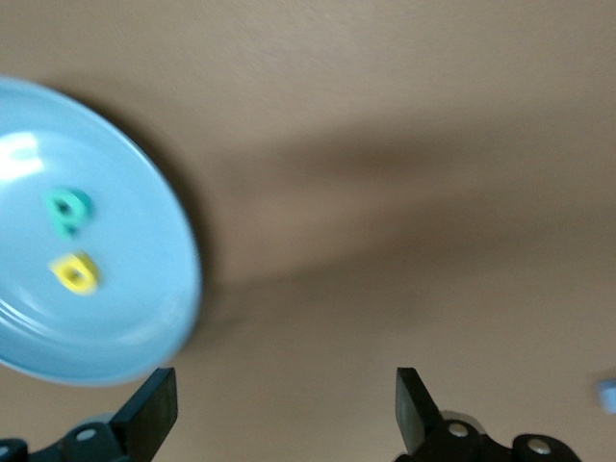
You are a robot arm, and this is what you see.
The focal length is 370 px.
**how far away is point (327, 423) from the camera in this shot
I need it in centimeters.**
28.7

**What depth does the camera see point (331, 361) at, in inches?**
10.5

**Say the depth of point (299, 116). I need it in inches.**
8.2

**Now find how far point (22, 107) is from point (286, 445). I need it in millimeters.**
293

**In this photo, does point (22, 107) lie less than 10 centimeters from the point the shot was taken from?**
no

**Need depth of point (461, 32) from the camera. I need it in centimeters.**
18.8

